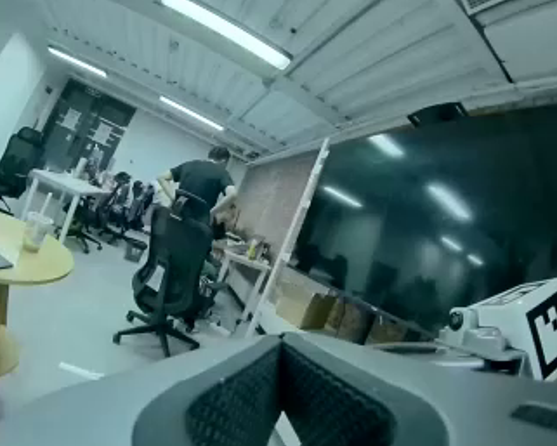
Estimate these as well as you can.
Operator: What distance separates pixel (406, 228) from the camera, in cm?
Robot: 80.0 centimetres.
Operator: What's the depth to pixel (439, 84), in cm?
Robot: 183.8 centimetres.
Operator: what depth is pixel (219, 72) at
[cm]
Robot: 301.4 centimetres.
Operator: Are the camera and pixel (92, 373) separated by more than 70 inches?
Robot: No.
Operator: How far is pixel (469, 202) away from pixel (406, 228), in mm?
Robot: 213 millimetres.
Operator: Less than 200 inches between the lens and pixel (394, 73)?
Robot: Yes.
